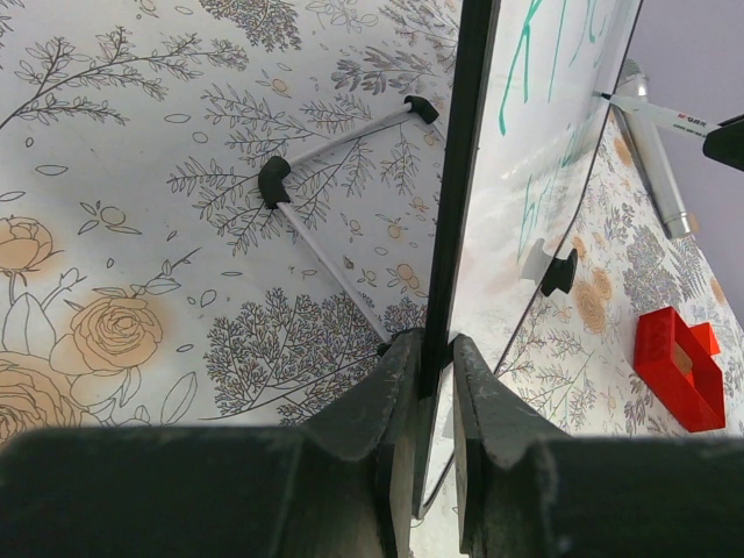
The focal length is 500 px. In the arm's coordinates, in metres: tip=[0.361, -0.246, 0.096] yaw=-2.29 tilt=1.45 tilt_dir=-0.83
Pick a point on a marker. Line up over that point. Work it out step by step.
Marker: pixel (669, 119)
Going straight down, the gripper lands at: (295, 409)
Error right in the image ≈ 0.125 m
Error up in the image ≈ 0.156 m
Image right, in the arm's axes = (cos(yaw), sin(yaw)) = (cos(-2.29), sin(-2.29)) = (-0.659, -0.752)
Image up, in the arm's axes = (-sin(yaw), cos(yaw)) = (0.752, -0.659)
Move = error right × image right + error up × image up = 0.125 × (-0.659, -0.752) + 0.156 × (0.752, -0.659) = (0.035, -0.197) m
Goal = tip + move = (0.361, -0.246) + (0.035, -0.197) = (0.396, -0.443) m
Distance to move = √(0.035² + (-0.197)²) = 0.200 m
Lined up before moving (within 0.02 m)? 0.200 ≥ 0.02, so no
